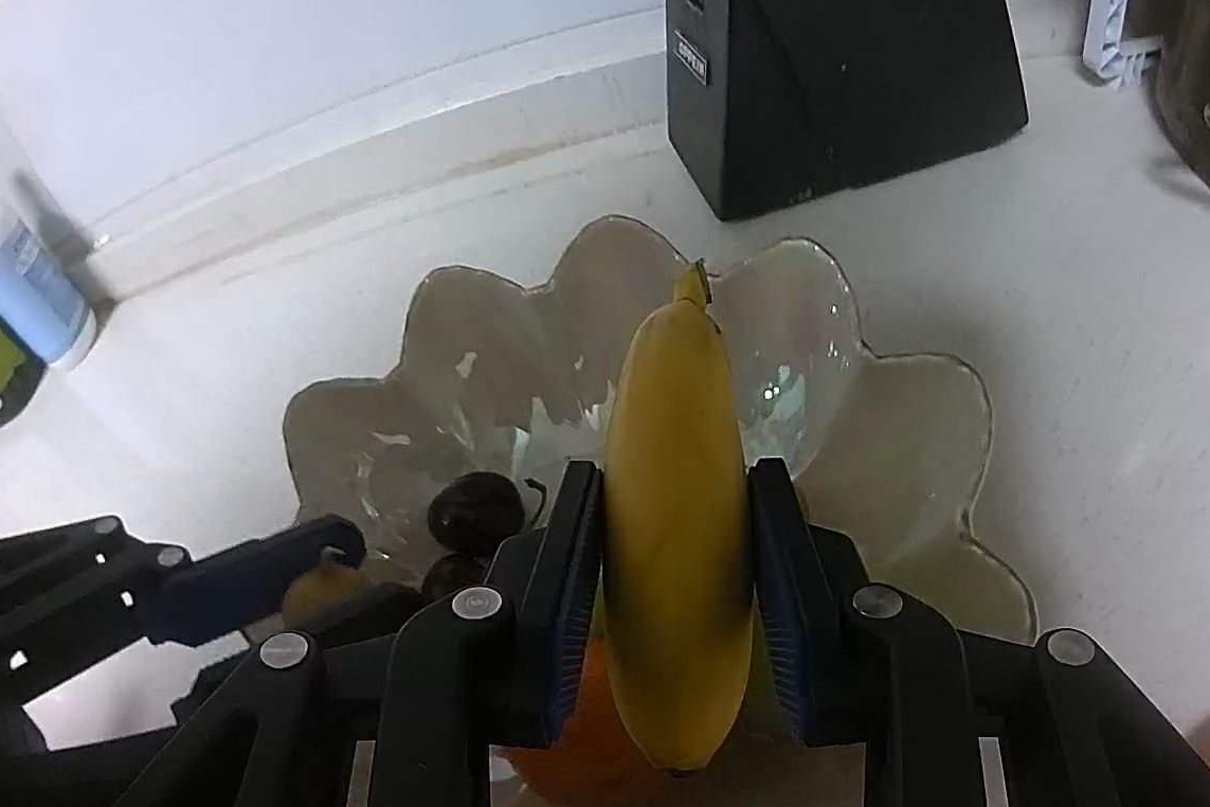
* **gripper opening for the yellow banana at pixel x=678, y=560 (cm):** 2.4
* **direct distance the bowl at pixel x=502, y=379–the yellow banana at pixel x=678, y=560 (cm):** 12.3
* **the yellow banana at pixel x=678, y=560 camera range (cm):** 10.0
